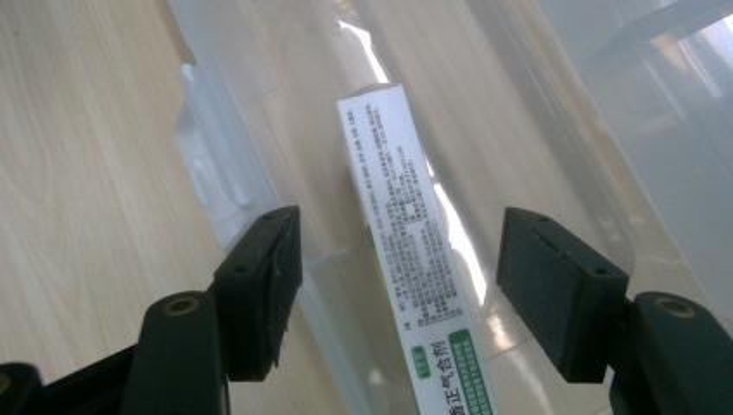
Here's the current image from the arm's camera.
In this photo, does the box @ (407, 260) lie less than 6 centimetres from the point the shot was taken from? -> No
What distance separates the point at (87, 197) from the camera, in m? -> Approximately 0.240 metres
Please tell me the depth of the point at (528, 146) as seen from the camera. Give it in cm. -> Approximately 24.4 centimetres
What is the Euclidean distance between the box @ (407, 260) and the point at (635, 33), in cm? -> Approximately 24.8 centimetres
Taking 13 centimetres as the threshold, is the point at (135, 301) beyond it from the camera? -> Yes
